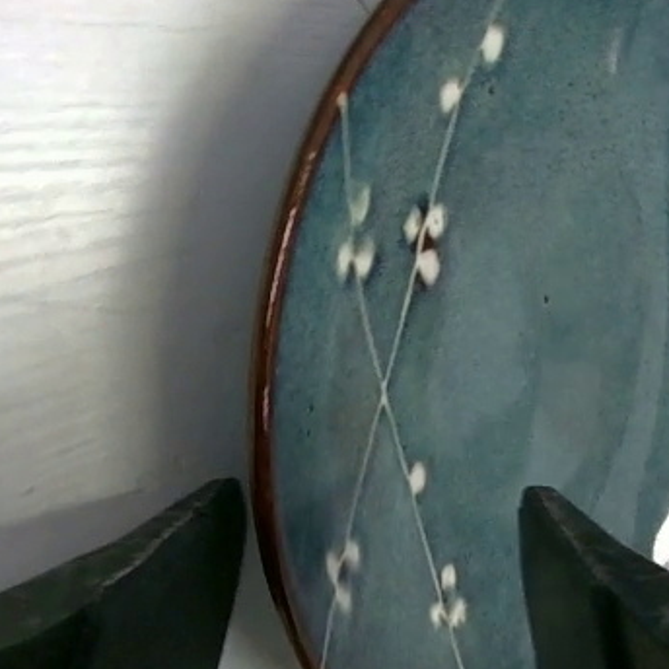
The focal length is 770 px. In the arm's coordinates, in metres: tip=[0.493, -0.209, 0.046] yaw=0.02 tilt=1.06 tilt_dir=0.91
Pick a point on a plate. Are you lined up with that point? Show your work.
Plate: at (506, 286)
Where the gripper would land, going straight down: (349, 495)
Gap right in the image ≈ 0.061 m
Gap up in the image ≈ 0.043 m
Image right, in the arm's axes = (cos(yaw), sin(yaw)) = (cos(0.02), sin(0.02)) = (1.000, 0.020)
Image up, in the arm's axes = (-sin(yaw), cos(yaw)) = (-0.020, 1.000)
Move = gap right * image right + gap up * image up = 0.061 * (1.000, 0.020) + 0.043 * (-0.020, 1.000) = (0.060, 0.044) m
Target = tip + move = (0.493, -0.209) + (0.060, 0.044) = (0.553, -0.165) m
Distance to move = sqrt(0.060^2 + 0.044^2) = 0.074 m
Lined up (within 0.02 m)? 0.074 >= 0.02, so no
